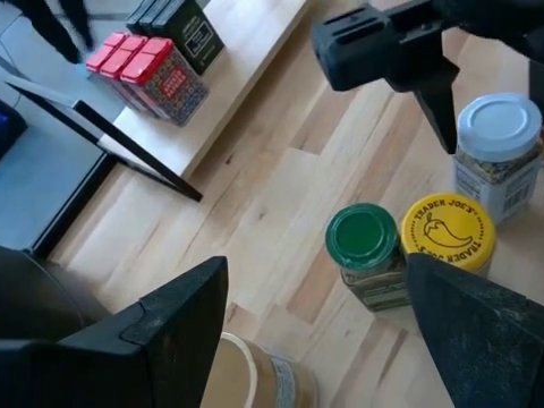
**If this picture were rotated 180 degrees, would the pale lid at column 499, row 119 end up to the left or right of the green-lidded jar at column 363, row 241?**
left

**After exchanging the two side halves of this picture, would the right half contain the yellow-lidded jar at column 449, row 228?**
no

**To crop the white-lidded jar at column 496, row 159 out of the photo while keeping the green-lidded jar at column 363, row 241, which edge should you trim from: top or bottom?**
top

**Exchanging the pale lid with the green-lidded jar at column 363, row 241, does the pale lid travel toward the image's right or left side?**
left

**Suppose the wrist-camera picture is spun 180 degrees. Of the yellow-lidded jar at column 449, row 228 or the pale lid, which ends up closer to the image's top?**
the yellow-lidded jar

